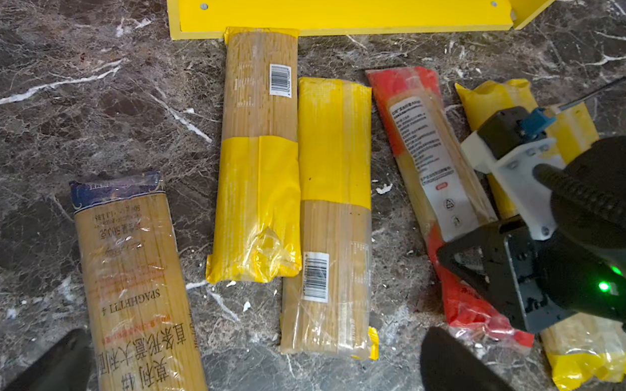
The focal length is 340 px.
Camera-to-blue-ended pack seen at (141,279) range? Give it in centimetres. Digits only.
26.2
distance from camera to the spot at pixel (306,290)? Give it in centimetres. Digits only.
30.5
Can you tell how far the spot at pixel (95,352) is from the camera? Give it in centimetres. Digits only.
24.6
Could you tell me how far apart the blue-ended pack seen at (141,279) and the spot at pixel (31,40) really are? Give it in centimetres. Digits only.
28.1
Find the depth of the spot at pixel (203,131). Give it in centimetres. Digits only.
34.2
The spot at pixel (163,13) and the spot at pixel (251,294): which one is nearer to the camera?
spot at pixel (251,294)
